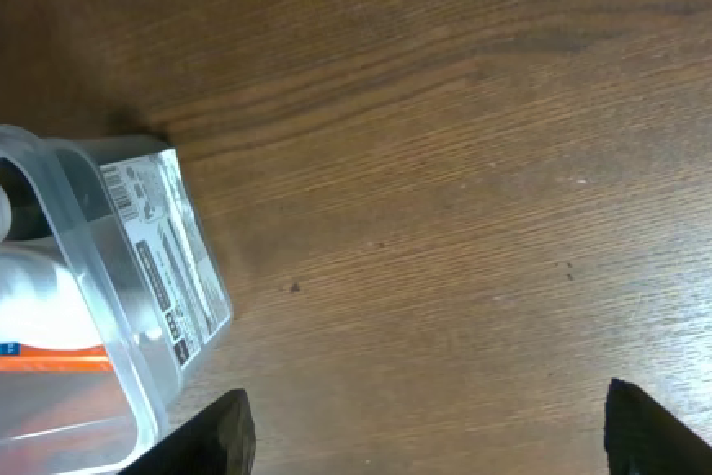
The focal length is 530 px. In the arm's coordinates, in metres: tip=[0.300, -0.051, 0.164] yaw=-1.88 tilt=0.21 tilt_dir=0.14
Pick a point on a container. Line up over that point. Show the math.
Container: at (30, 449)
Spot straight below the gripper: (442, 211)
Offset right in the image ≈ -0.191 m
Offset up in the image ≈ -0.108 m
Image right, in the arm's axes = (cos(yaw), sin(yaw)) = (cos(-1.88), sin(-1.88)) = (-0.304, -0.953)
Image up, in the arm's axes = (-sin(yaw), cos(yaw)) = (0.953, -0.304)
Move = offset right × image right + offset up × image up = -0.191 × (-0.304, -0.953) + (-0.108) × (0.953, -0.304) = (-0.045, 0.215) m
Target = tip + move = (0.300, -0.051) + (-0.045, 0.215) = (0.255, 0.164) m
Length of the move = √((-0.045)² + 0.215²) = 0.220 m
Lined up already (within 0.02 m)? 0.220 ≥ 0.02, so no
